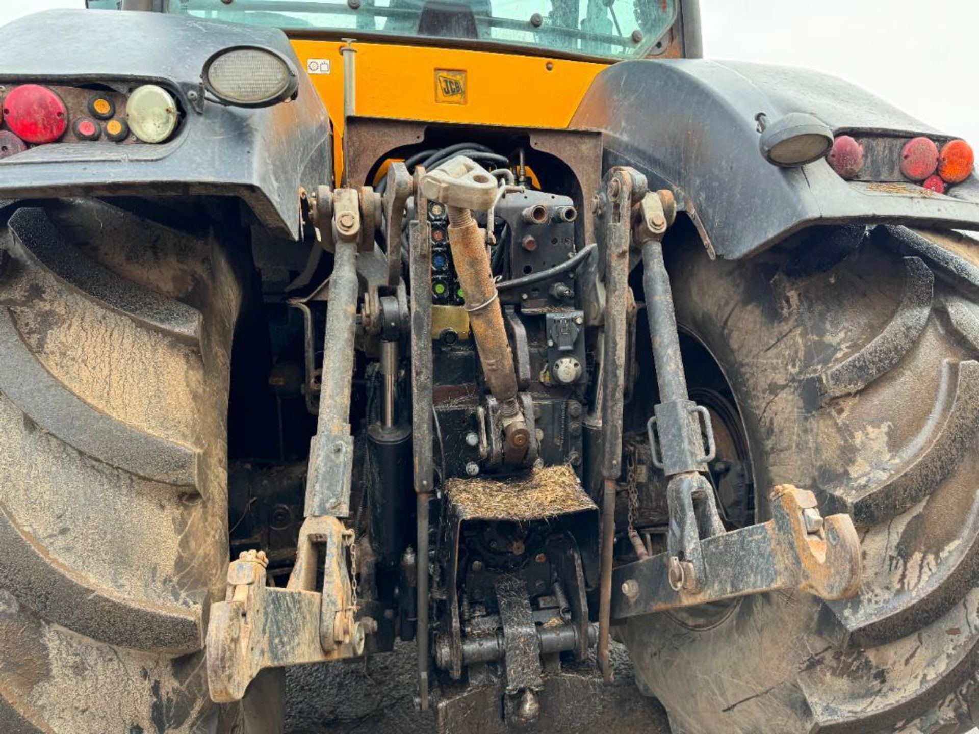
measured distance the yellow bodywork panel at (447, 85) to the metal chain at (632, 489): 1.1 metres
